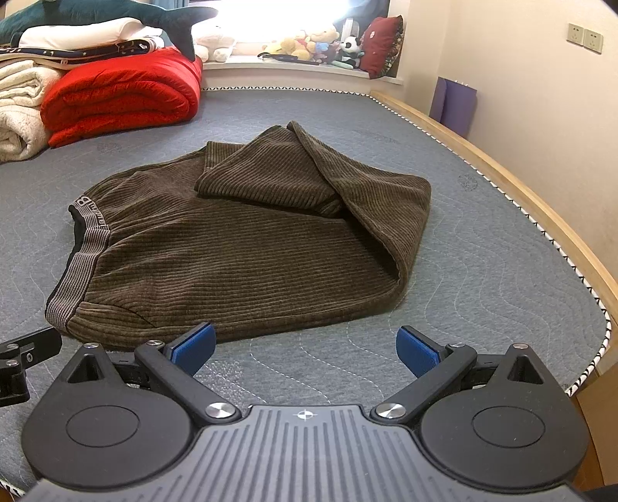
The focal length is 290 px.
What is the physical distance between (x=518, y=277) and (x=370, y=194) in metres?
0.294

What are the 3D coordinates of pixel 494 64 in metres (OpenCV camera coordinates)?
(0.863, -0.915, 0.910)

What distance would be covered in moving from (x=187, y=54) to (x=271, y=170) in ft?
2.571

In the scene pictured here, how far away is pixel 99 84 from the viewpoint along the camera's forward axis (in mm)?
560

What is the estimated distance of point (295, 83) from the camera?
4.229ft

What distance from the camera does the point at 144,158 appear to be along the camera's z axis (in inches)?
22.60

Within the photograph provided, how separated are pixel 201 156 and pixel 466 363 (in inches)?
24.76

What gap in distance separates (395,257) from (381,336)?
0.094 meters

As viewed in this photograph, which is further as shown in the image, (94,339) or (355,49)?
(355,49)

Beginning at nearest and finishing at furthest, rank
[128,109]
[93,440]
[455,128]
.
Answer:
[93,440]
[128,109]
[455,128]

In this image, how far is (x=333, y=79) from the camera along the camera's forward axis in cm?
131.0

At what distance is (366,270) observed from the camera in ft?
1.192

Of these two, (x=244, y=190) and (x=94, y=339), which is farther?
(x=244, y=190)

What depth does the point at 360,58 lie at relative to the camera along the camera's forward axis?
1.324 metres

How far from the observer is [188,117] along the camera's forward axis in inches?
30.95

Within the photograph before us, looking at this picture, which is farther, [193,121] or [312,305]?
[193,121]

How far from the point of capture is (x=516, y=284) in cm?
38.3

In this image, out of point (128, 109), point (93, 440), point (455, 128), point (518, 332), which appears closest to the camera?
point (93, 440)

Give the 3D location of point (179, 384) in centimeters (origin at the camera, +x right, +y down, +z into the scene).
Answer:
(-3.5, 3.3, 6.6)

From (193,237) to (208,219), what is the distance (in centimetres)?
3.9

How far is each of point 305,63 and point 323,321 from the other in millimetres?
1457

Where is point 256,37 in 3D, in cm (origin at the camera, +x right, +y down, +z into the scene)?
(-32.7, -133.5, 132.9)

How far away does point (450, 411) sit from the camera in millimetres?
53
